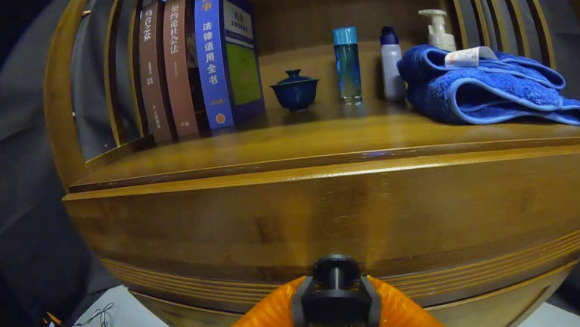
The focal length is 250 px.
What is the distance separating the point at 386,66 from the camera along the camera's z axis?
326 mm

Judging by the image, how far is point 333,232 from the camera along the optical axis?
0.127m

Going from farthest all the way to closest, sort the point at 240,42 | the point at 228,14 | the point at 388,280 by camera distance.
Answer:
the point at 240,42, the point at 228,14, the point at 388,280

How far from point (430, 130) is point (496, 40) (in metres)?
0.304

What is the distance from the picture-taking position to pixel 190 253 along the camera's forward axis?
0.154 m

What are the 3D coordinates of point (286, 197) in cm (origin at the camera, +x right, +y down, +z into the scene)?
(-0.2, 1.9, 12.5)

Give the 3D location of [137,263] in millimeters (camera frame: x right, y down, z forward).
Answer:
(-145, 96, 176)

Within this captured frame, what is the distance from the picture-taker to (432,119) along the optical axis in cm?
17.9

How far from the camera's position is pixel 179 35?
0.284m

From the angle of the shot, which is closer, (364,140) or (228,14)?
(364,140)

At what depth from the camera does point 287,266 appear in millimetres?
140

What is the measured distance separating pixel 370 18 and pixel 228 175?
446 millimetres

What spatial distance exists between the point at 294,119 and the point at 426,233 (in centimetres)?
20.7

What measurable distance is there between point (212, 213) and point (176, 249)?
54 mm

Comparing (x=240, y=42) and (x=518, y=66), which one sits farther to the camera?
(x=240, y=42)

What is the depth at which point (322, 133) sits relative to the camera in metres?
0.185

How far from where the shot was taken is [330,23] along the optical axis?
402mm

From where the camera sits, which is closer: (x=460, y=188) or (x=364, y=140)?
(x=460, y=188)

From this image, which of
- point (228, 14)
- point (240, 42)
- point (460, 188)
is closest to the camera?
point (460, 188)

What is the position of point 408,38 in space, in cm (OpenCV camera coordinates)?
(21.2, -28.5, 38.3)

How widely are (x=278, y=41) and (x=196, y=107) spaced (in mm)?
229

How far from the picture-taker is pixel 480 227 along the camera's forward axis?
0.108 m

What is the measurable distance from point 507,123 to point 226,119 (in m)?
0.322
